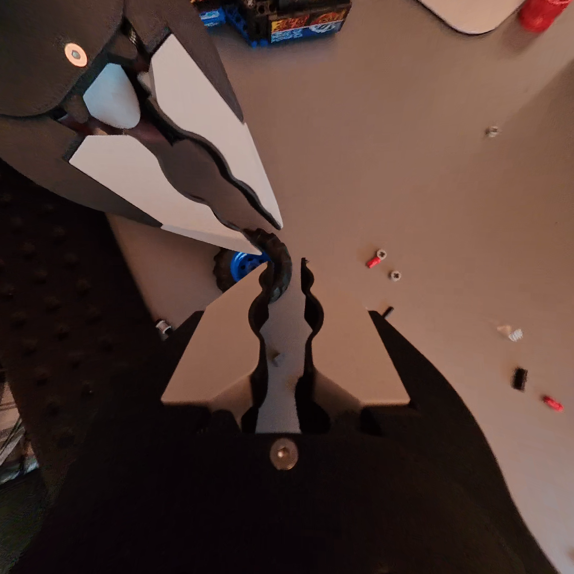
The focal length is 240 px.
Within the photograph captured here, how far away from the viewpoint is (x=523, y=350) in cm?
18.2

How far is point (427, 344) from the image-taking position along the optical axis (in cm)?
18.3

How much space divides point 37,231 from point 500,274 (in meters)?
0.350

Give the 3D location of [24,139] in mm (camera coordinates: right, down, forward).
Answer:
(-97, -55, 89)

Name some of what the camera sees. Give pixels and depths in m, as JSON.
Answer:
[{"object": "part-built model", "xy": [273, 18], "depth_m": 0.181}, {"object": "tyre", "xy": [281, 264], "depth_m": 0.169}]

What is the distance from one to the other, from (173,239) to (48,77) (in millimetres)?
116

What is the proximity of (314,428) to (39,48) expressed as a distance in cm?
23.0

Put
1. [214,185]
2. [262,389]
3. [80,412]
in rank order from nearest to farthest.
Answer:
[262,389]
[80,412]
[214,185]

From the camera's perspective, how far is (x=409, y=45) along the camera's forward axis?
8.53 inches

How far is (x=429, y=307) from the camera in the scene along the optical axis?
0.614 feet

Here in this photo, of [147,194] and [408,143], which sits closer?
[147,194]

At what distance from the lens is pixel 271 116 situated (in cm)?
20.8

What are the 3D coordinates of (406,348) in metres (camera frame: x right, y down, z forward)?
(0.039, 0.020, 0.079)

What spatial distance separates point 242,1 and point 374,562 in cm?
28.2

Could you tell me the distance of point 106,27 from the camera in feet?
0.280

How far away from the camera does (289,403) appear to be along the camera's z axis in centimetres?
17.8

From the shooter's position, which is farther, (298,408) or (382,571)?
(298,408)

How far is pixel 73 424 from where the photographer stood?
0.157m
